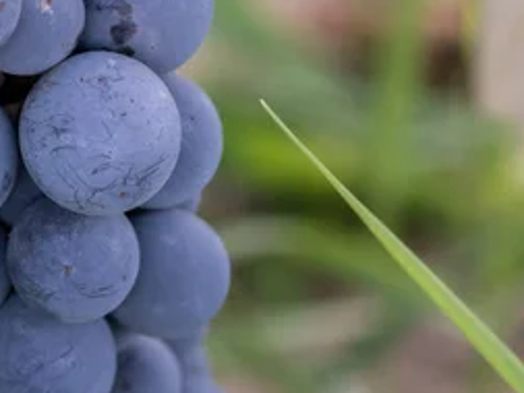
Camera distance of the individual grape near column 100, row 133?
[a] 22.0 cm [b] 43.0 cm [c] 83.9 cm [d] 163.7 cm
[a]
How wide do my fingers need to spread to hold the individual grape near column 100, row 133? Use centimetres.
1.6 cm
